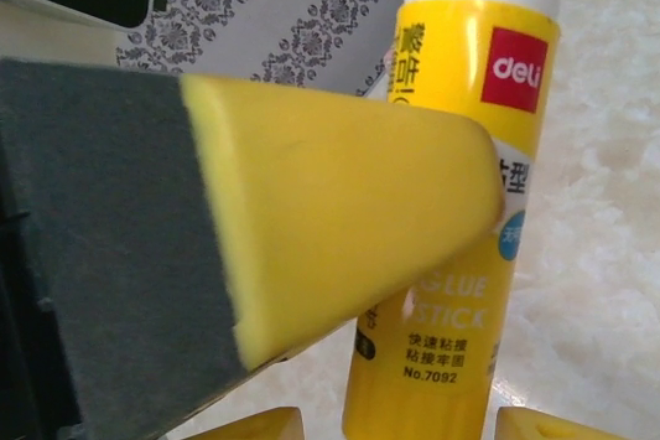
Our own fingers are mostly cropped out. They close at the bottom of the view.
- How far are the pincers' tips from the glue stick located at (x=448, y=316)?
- 3.4 centimeters away.
